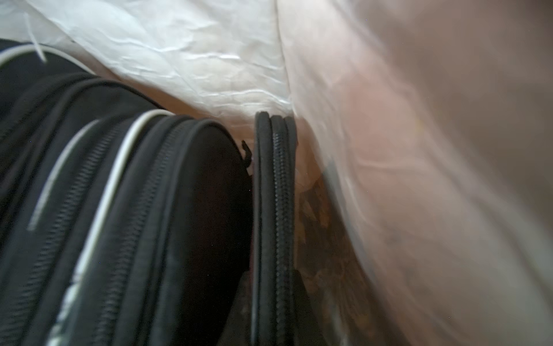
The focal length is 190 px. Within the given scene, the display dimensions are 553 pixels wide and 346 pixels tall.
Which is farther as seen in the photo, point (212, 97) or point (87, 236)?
point (212, 97)

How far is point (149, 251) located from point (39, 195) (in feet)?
0.151

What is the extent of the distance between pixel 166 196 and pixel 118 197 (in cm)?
1.8

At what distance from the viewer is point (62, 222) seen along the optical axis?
7.0 centimetres

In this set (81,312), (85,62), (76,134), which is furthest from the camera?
(85,62)

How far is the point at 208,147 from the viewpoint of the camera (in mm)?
95

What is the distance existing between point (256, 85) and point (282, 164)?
0.208 ft

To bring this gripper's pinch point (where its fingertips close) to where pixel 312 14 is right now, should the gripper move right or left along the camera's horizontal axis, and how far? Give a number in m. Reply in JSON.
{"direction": "right", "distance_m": 0.017}

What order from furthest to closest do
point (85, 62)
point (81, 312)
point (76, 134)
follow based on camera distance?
point (85, 62) → point (76, 134) → point (81, 312)

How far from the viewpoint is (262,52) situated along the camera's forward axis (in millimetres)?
99

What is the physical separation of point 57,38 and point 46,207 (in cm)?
10.1

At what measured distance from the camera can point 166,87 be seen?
5.23 inches

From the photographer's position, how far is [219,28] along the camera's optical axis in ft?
0.307

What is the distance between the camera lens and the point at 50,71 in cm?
9.8

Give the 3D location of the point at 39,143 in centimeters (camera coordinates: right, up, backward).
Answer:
(-9.1, 1.1, -7.7)

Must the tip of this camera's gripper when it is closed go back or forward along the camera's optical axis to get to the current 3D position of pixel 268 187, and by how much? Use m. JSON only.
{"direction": "back", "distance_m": 0.022}

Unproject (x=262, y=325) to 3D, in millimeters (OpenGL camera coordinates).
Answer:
(-1, -45, -62)

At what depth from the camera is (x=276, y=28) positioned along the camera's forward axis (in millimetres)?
86

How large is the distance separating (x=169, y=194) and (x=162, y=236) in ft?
0.049

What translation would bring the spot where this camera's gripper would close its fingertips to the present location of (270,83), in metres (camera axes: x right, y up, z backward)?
(0.001, 0.100, -0.019)

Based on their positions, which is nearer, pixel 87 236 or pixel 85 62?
pixel 87 236

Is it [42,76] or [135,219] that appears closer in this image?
[135,219]

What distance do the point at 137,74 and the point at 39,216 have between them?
0.096 m

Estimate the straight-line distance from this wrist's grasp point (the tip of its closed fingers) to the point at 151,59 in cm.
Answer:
13.7

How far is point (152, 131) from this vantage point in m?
0.088

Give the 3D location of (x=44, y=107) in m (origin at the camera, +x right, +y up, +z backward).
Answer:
(-0.097, 0.027, -0.085)

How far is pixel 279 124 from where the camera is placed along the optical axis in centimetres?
8.1
